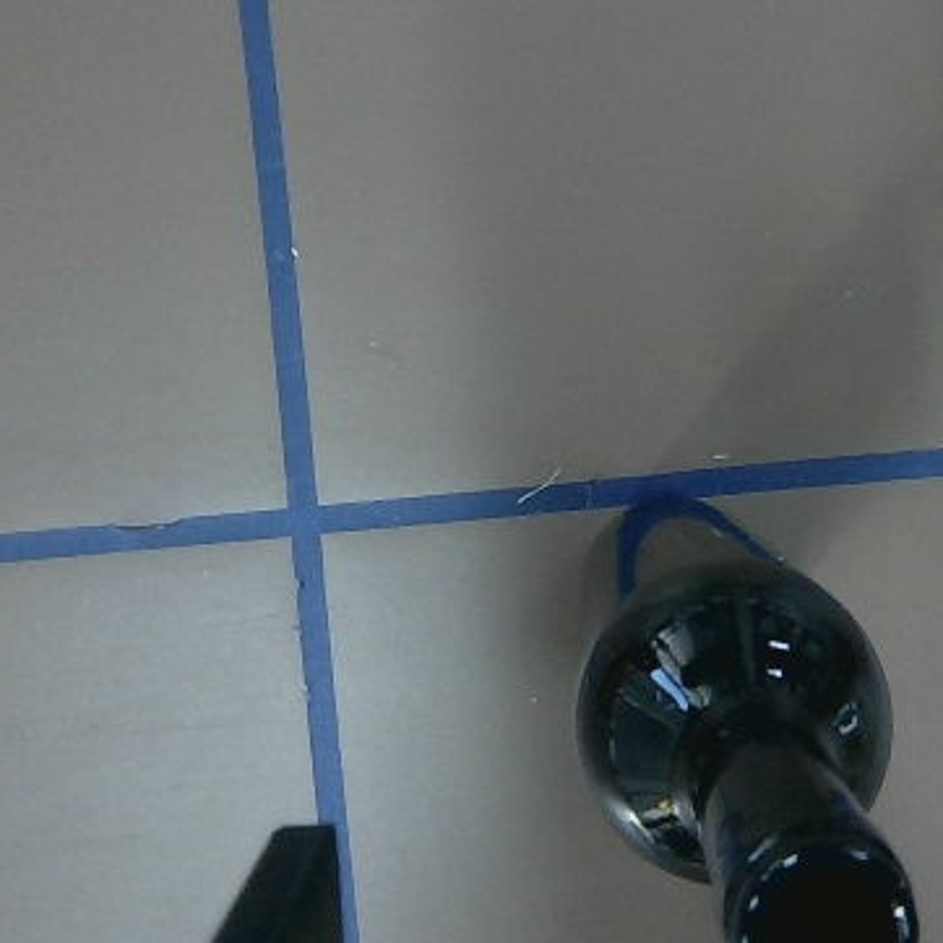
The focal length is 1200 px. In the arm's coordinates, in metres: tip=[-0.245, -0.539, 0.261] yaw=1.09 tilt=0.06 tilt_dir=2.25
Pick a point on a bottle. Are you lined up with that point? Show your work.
Bottle: pixel (735, 691)
Where the gripper would land: (652, 659)
Error right in the image ~ 0.017 m
Error up in the image ~ -0.005 m
Image right, in the arm's axes = (cos(yaw), sin(yaw)) = (cos(1.09), sin(1.09)) = (0.462, 0.887)
Image up, in the arm's axes = (-sin(yaw), cos(yaw)) = (-0.887, 0.462)
Move = error right * image right + error up * image up = 0.017 * (0.462, 0.887) + (-0.005) * (-0.887, 0.462) = (0.012, 0.013) m
Goal = tip + move = (-0.245, -0.539) + (0.012, 0.013) = (-0.233, -0.526) m
Length of the move = sqrt(0.012**2 + 0.013**2) = 0.018 m
Lined up (within 0.02 m)? 0.018 < 0.02, so yes
